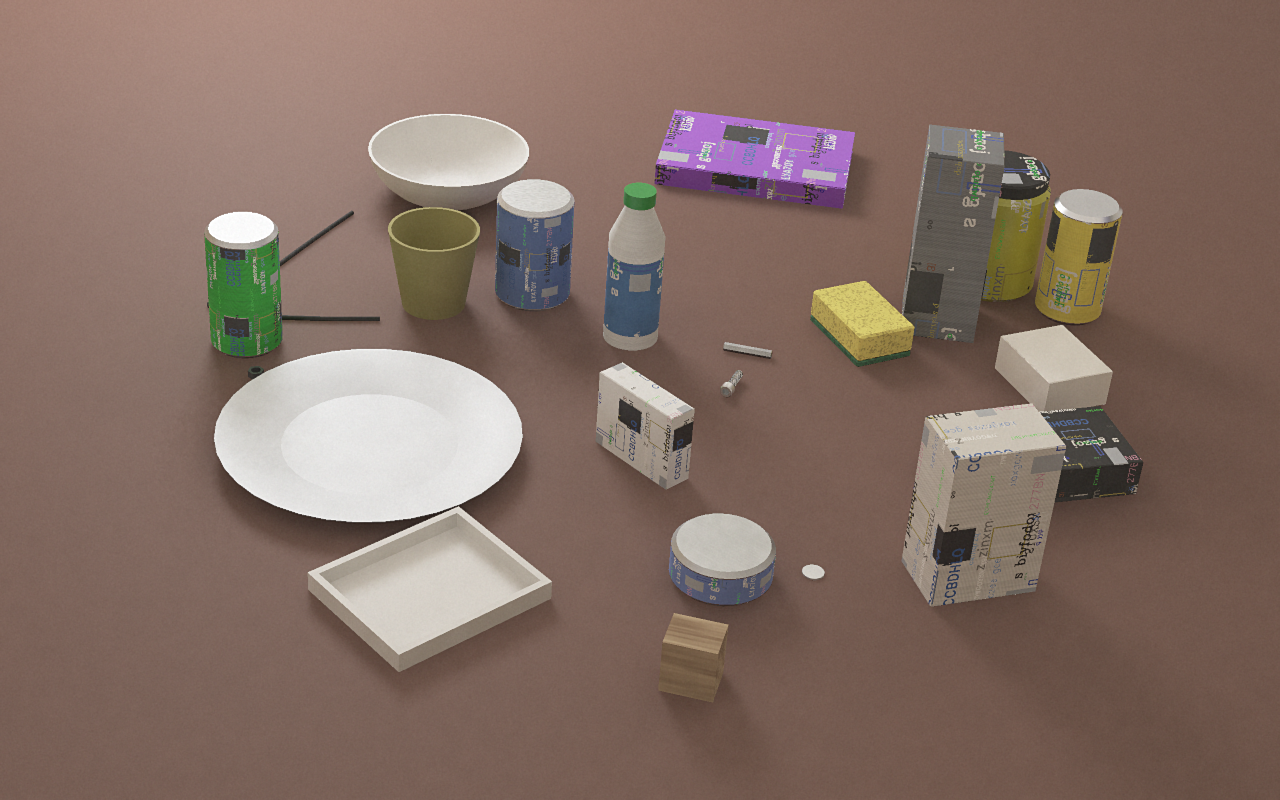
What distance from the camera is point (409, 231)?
78.55 inches

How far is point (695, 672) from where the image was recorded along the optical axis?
153.9 centimetres

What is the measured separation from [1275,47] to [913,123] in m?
0.582

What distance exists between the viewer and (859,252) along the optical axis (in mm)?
2147

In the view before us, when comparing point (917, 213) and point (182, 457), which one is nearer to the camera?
point (182, 457)

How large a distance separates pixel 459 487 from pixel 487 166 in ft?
1.942

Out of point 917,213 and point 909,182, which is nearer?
point 917,213

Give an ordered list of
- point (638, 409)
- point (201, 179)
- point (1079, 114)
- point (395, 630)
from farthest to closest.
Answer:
point (1079, 114)
point (201, 179)
point (638, 409)
point (395, 630)

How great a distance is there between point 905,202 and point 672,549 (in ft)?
2.399

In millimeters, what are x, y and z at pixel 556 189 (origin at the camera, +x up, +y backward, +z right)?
(203, -1987, -81)

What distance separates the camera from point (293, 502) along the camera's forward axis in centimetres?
170.1

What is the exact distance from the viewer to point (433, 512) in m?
1.698

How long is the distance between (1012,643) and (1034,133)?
37.25 inches

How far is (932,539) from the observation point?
5.389 feet

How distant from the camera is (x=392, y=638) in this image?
158.4 centimetres

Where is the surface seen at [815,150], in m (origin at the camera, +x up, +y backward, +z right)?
(0.277, -2.285, 0.195)

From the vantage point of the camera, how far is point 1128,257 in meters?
2.174

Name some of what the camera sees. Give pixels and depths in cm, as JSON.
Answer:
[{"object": "bottle", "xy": [634, 272], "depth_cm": 191.2}, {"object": "tray", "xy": [429, 587], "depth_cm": 163.9}]
